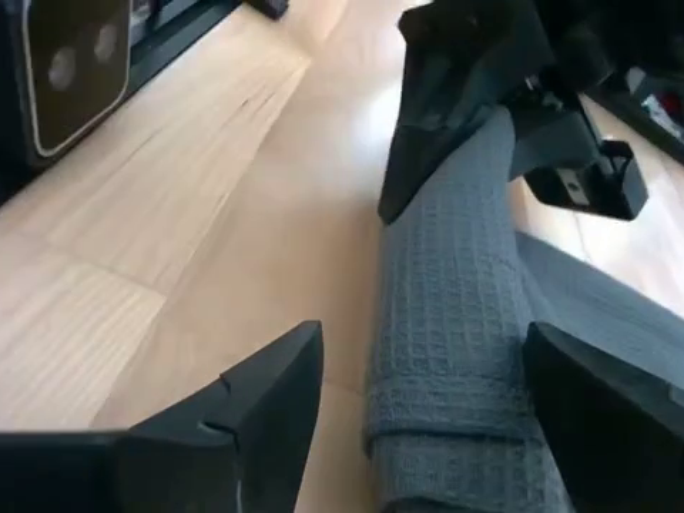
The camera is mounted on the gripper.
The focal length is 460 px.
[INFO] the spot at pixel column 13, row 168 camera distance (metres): 0.13
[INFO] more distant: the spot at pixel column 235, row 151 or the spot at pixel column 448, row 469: spot at pixel column 235, row 151
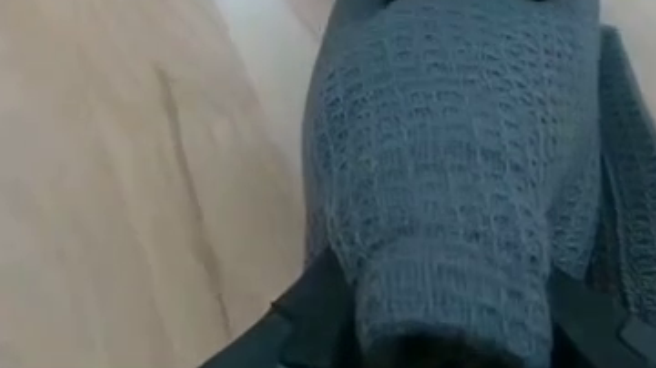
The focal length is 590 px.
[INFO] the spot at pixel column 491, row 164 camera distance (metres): 0.08
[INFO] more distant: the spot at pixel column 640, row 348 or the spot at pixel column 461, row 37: spot at pixel column 461, row 37
